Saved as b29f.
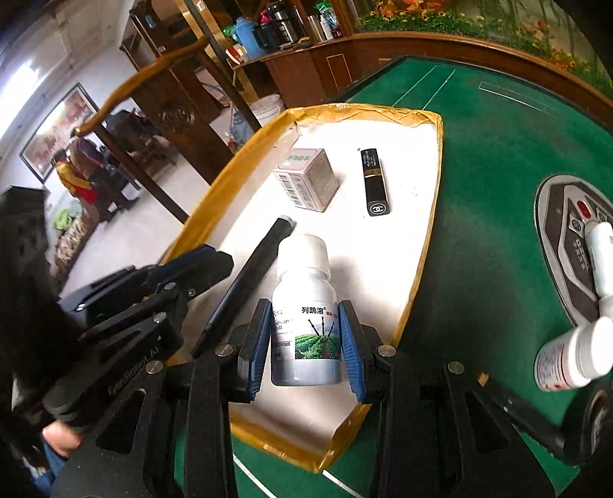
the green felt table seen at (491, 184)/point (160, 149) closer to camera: The green felt table seen at (491, 184)
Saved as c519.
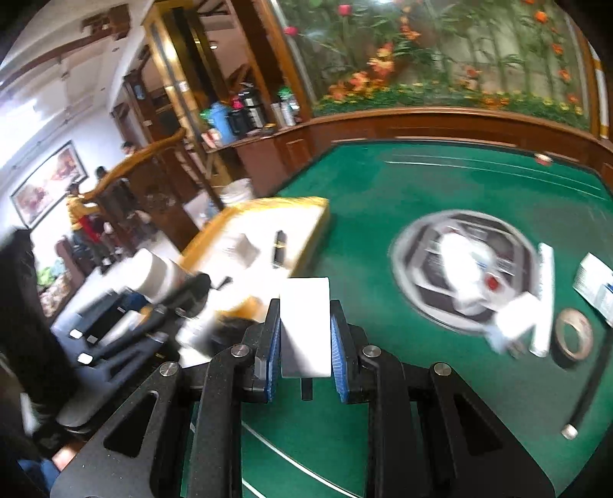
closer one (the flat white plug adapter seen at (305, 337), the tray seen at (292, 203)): The flat white plug adapter
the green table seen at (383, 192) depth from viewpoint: 38 centimetres
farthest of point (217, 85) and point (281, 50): Point (217, 85)
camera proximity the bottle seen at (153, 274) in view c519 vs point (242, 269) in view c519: The bottle seen at (153, 274) in view c519
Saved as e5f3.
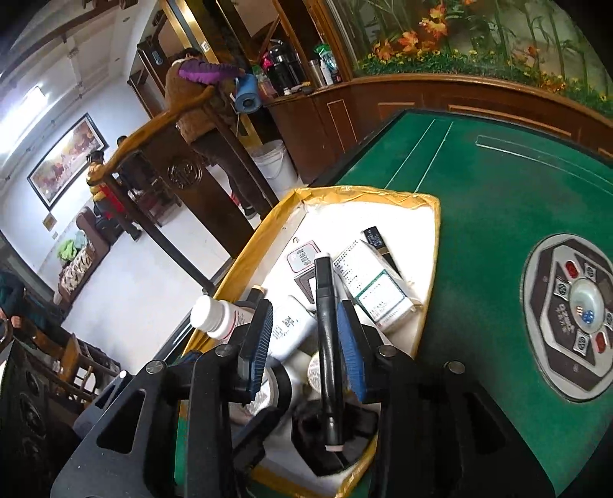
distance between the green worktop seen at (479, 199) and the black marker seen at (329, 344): 25 centimetres
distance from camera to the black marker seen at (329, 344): 14 centimetres
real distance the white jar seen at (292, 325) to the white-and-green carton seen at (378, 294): 7 centimetres
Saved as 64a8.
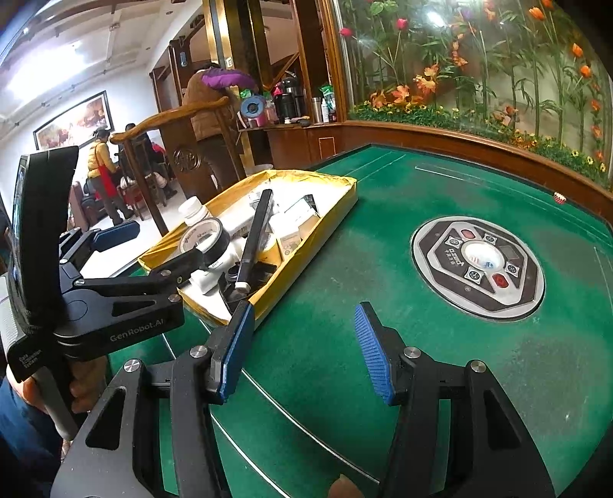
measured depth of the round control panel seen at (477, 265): 22 centimetres
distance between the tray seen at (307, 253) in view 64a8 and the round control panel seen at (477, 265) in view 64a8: 20 centimetres
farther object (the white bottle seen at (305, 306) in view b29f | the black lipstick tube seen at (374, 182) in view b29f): The black lipstick tube
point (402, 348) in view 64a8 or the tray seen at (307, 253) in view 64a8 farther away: The tray seen at (307, 253) in view 64a8
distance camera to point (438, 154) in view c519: 43 centimetres
